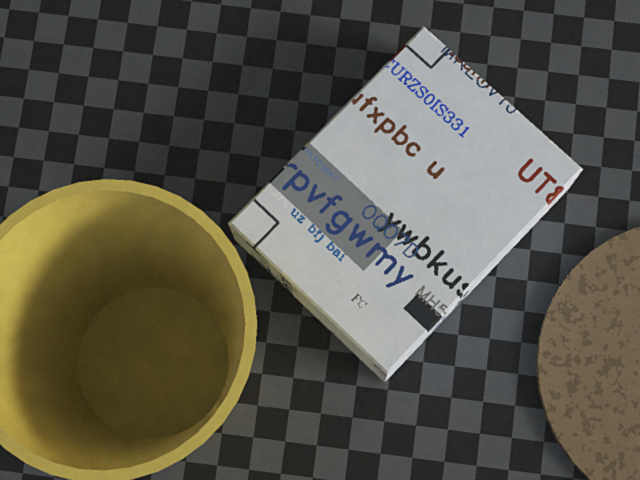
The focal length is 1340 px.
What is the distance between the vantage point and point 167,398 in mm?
427

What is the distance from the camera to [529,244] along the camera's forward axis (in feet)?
1.437

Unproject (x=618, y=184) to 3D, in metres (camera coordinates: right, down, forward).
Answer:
(0.098, -0.018, 0.441)

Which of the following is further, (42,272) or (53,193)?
(42,272)

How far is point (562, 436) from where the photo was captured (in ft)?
1.385

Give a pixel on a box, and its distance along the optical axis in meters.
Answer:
(404,202), 0.412 meters

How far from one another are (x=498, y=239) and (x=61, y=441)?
0.144 metres

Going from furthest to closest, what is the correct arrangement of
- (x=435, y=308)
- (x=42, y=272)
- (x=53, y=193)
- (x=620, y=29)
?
(x=620, y=29) > (x=435, y=308) > (x=42, y=272) > (x=53, y=193)

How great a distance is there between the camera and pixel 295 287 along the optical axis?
40.9 cm

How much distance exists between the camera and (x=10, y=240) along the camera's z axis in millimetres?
351

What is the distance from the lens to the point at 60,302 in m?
0.402

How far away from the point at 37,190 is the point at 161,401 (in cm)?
8.2

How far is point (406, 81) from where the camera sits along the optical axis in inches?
16.51

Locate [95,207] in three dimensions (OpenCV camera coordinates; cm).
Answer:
(-6.0, -0.9, 35.9)

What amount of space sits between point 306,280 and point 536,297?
0.260ft

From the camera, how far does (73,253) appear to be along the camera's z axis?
0.384m

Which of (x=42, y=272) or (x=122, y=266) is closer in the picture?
(x=42, y=272)

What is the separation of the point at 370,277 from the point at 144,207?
82mm
